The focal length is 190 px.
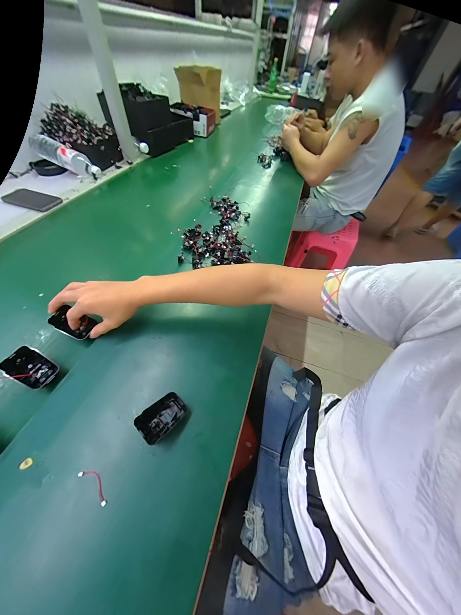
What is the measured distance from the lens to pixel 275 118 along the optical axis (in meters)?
1.380

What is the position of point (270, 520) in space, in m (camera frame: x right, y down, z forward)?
(0.067, 0.362, 0.330)

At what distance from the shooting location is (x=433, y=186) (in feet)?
5.962

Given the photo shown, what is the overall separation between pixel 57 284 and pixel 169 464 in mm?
945

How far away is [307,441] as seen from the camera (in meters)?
0.365

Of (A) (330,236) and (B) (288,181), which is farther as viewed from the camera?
(A) (330,236)

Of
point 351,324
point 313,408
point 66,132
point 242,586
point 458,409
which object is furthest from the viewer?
point 66,132

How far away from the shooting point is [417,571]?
19.9cm

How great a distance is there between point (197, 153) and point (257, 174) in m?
0.512

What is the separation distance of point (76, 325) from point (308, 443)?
0.474 meters

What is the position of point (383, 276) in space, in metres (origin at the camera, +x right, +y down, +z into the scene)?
(0.174, -0.035, 0.220)

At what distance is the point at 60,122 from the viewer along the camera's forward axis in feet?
2.235

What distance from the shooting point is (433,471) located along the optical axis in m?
0.183

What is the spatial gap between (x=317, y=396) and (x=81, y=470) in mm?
442

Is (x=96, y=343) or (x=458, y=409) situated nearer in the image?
(x=458, y=409)

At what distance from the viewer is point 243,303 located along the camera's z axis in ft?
1.151

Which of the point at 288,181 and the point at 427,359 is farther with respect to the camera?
the point at 288,181

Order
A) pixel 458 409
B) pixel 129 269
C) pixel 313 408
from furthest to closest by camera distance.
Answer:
pixel 129 269, pixel 313 408, pixel 458 409

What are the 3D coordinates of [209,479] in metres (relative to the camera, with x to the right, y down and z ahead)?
(-0.029, 0.239, 0.270)

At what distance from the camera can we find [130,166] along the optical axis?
814 mm

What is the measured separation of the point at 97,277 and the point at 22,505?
942 mm

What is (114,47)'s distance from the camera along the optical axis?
802 mm

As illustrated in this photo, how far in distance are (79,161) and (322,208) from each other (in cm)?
105.8
